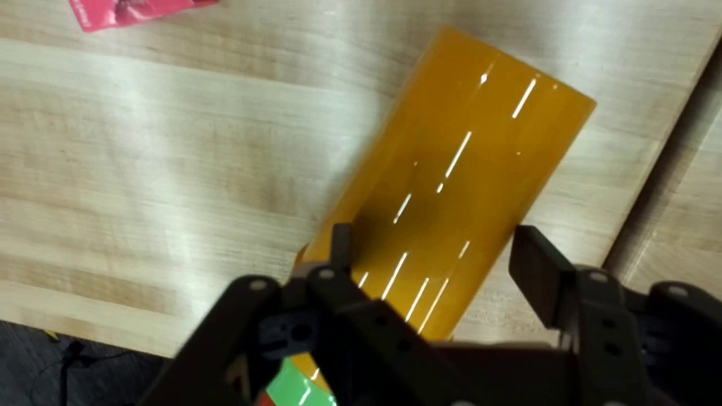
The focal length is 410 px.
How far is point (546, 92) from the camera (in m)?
0.14
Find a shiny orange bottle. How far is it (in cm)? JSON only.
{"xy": [485, 123], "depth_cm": 14.5}
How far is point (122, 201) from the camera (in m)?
0.27
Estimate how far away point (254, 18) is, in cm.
20.2
